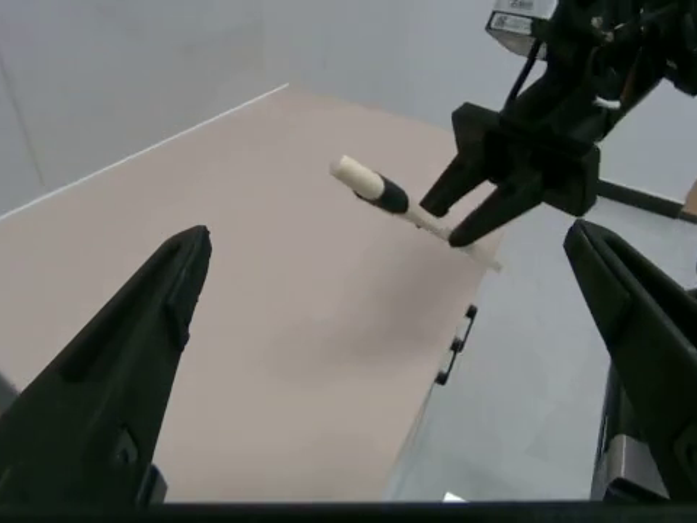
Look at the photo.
### In this image, which is closer: pixel (381, 147) or pixel (244, 302)? Return JSON.
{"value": "pixel (244, 302)"}

### In this image, which is closer: pixel (262, 363) or pixel (166, 135)? Return JSON.
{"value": "pixel (262, 363)"}

### In this image, which is closer: pixel (29, 321) or pixel (199, 124)? Return JSON.
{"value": "pixel (29, 321)"}

### Could you tell me how far apart pixel (166, 135) and pixel (199, 124) really are (centimetres)? Return JSON.
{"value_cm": 9.4}

